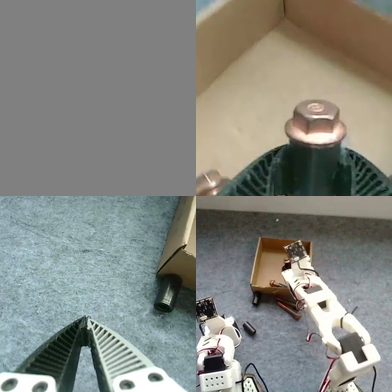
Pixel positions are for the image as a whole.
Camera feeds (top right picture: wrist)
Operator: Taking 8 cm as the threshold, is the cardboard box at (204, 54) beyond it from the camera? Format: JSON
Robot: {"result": true}
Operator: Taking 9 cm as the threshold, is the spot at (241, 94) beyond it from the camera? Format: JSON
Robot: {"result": true}
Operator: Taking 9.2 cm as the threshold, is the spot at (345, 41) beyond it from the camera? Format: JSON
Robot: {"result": true}
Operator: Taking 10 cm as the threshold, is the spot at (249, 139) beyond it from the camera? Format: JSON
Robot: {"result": true}
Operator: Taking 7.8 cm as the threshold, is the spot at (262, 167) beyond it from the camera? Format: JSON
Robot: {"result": true}
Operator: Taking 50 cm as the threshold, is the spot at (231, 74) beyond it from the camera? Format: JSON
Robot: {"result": false}
